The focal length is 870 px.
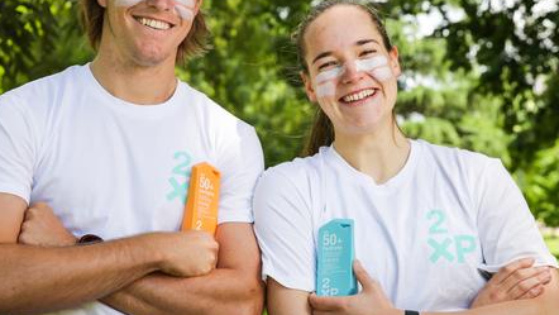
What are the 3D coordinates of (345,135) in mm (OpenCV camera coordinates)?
(235, -76, 3081)

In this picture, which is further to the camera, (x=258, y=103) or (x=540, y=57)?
(x=258, y=103)

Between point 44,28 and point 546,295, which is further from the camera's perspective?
point 44,28

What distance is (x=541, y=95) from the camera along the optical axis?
393 inches

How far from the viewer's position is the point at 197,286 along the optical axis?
2.76 m

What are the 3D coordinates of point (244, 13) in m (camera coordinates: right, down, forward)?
(-0.55, -2.28, 13.64)

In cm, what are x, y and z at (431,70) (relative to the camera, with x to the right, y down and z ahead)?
(476, -273, 2712)

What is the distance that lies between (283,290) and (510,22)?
281 inches

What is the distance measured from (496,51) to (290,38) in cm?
619

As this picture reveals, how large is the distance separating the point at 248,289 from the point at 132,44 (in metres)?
0.91

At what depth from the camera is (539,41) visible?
9405 mm

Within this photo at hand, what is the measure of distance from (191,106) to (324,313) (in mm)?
853

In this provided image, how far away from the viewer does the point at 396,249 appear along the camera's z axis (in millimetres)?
2851

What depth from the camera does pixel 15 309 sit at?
260 cm

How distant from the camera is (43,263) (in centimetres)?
259

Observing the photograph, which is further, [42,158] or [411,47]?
[411,47]

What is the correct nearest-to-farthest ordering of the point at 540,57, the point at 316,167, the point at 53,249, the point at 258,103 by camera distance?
the point at 53,249, the point at 316,167, the point at 540,57, the point at 258,103

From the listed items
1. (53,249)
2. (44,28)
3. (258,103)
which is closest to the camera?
(53,249)

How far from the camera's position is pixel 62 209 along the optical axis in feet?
9.10

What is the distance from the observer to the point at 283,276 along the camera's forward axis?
284 cm

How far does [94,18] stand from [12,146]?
2.58 ft

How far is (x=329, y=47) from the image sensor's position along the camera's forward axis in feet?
10.1

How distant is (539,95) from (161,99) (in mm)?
7819
